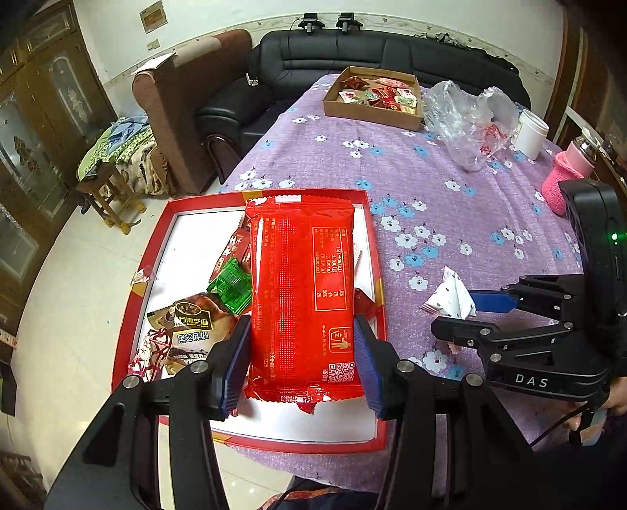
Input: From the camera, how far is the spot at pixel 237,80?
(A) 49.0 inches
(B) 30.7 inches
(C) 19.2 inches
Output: A
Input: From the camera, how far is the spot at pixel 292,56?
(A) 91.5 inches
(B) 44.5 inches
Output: B
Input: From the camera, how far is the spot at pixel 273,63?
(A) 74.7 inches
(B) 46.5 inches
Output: B
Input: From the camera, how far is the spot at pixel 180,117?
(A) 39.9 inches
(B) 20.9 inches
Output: A
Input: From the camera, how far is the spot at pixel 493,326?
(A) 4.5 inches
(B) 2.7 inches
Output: A
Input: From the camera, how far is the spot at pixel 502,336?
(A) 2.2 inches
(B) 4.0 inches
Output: B
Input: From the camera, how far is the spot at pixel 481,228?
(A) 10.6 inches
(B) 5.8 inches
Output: A
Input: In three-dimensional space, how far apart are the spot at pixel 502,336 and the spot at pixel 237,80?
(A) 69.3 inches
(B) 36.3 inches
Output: A
